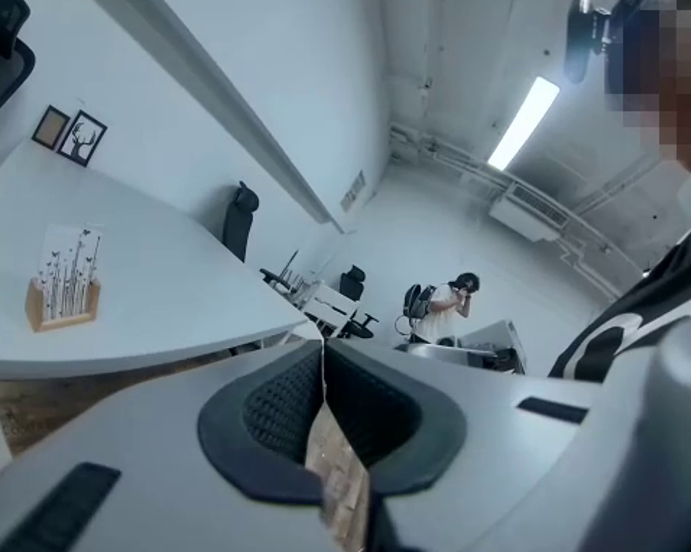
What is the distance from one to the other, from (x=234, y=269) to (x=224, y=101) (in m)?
0.935

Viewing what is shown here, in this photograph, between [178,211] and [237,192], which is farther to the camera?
[237,192]

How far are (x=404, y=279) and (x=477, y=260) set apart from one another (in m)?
1.139

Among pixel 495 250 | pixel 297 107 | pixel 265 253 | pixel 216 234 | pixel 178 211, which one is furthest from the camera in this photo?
pixel 495 250

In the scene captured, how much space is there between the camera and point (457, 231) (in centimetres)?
308.6

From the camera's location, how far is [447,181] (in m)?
3.174

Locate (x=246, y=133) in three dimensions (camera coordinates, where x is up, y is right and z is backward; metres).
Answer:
(0.885, -0.616, -1.097)

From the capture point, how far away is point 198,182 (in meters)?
1.028

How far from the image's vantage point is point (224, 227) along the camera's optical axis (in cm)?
111.6

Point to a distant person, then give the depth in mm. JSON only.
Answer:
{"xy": [450, 304], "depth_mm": 2147}

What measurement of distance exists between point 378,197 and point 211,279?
3143 millimetres

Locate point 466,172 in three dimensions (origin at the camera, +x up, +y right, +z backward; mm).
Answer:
(1404, 1752, -2701)

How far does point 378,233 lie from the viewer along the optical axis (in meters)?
3.273

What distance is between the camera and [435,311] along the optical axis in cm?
224.0

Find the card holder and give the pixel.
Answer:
[64, 282]

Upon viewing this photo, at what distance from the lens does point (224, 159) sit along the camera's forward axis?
42.77 inches

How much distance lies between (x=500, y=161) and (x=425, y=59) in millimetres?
1251

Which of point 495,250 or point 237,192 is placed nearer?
point 237,192

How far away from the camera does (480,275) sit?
2.982 meters
